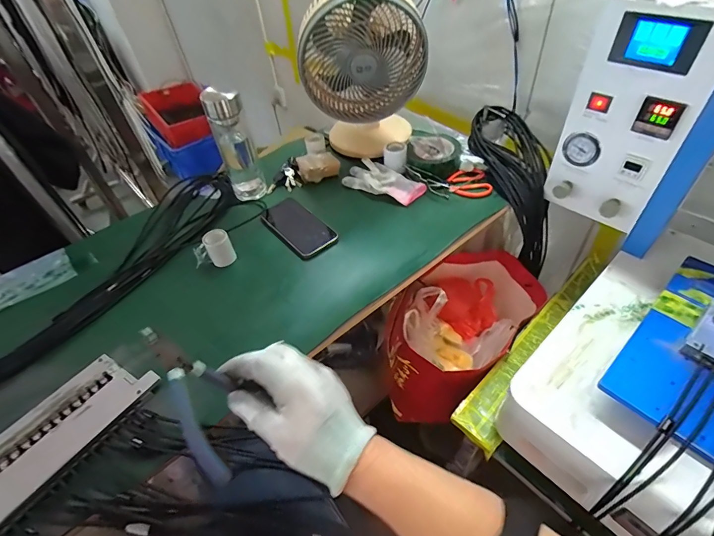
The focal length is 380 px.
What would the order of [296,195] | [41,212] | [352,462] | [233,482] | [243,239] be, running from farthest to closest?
[41,212], [296,195], [243,239], [233,482], [352,462]

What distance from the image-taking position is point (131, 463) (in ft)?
1.425

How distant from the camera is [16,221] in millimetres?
1058

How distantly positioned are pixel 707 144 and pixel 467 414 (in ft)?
1.676

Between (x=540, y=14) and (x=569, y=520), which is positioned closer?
(x=569, y=520)

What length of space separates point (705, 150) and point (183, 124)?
2321 millimetres

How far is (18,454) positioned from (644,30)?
0.926m

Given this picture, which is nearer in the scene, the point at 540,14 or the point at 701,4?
the point at 701,4

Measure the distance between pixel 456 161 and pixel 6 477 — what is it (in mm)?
810

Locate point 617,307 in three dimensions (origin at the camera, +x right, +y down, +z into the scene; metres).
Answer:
(0.402, 0.062, 0.579)

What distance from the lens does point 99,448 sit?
1.459ft

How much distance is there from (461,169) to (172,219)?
583mm

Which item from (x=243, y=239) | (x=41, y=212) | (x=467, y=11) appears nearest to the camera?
(x=243, y=239)

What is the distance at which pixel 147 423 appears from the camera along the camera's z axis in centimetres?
45.3

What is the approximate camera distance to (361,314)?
54.6cm

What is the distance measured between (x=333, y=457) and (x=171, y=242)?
21.67 inches

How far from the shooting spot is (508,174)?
712 millimetres

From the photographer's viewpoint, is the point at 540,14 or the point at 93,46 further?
the point at 93,46

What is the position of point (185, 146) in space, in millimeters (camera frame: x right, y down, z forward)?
(-1004, -711, 2192)

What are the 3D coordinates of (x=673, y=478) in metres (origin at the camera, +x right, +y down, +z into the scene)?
(0.329, 0.218, 0.390)

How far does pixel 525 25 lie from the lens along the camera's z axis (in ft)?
2.616

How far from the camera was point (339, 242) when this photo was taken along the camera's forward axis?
644mm

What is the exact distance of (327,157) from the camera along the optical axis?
2.547ft
